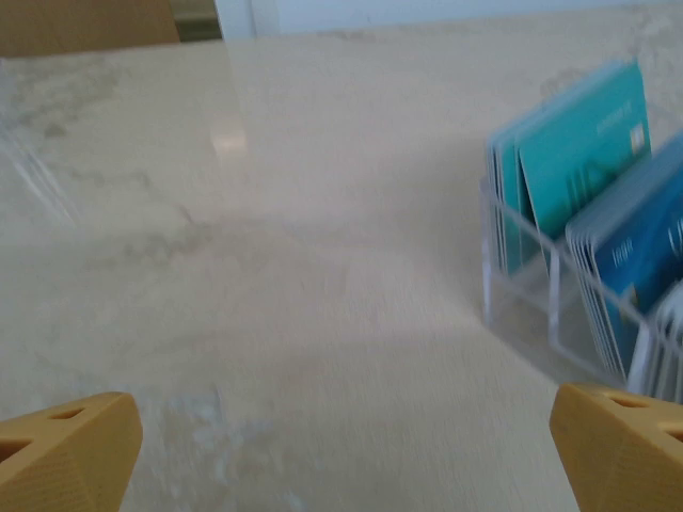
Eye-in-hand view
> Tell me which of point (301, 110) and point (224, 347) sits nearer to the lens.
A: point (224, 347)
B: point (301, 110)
A: point (224, 347)
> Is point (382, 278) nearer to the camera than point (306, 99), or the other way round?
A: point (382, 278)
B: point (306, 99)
A: point (382, 278)
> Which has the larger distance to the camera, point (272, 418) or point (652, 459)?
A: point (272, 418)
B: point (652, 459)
A: point (272, 418)
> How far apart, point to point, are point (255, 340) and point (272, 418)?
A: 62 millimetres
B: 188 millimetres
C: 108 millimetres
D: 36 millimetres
D: 36 millimetres
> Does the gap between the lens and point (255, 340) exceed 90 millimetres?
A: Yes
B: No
A: Yes
